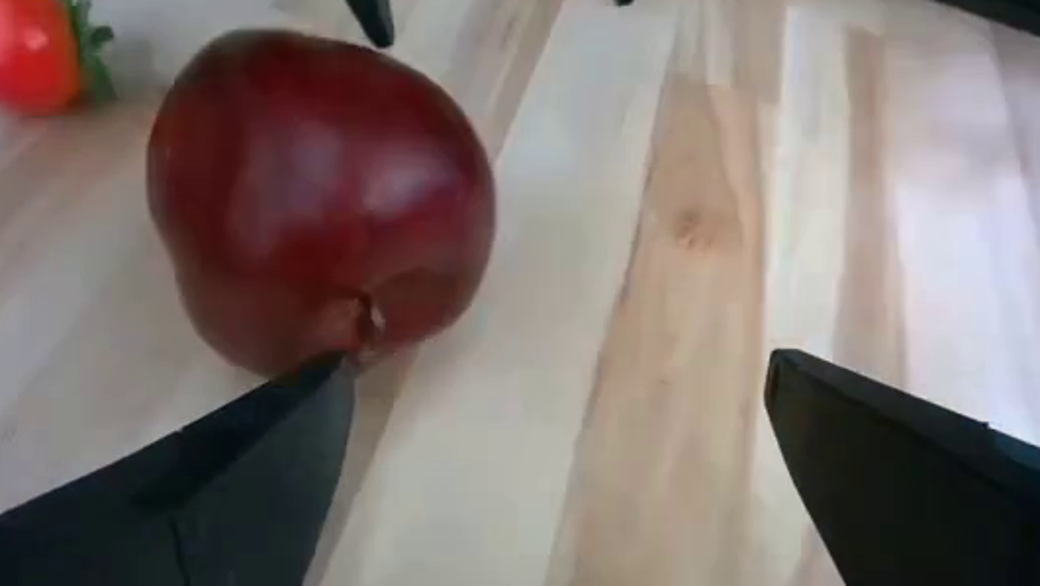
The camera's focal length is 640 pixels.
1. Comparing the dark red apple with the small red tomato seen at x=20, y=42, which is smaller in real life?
The small red tomato.
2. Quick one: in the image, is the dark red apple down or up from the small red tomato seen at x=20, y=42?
Down.
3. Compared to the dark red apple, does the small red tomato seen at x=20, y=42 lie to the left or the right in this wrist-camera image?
Left.
